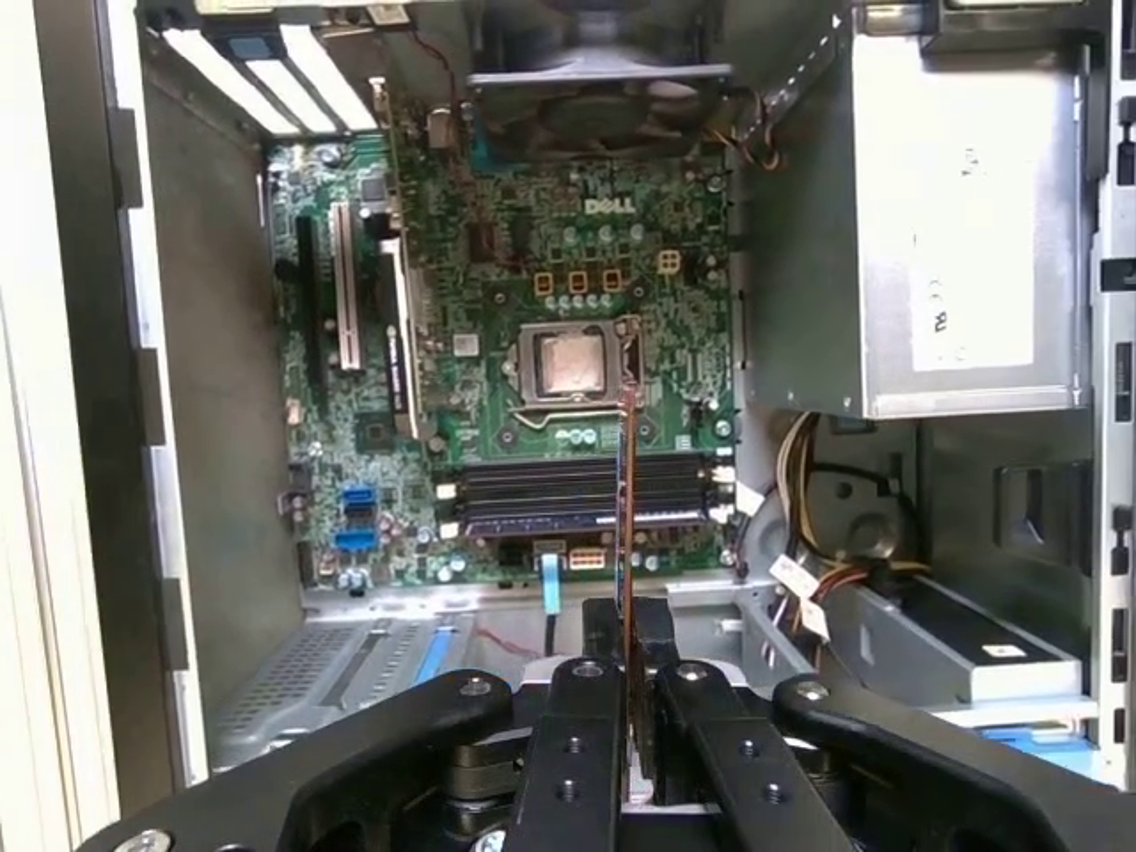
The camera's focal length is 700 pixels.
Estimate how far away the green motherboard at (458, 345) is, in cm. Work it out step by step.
Actual size ≈ 24.4 cm
Opposite edges: (282, 353), (731, 335)
Size in the image = √((731 - 282)² + (353 - 335)²) = 449 px
Depth = focal length · actual size / size in the image = 700 · 24.4 / 449 = 38.0 cm
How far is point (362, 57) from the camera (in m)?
0.28
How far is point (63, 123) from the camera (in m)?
0.22
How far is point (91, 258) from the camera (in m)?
0.22
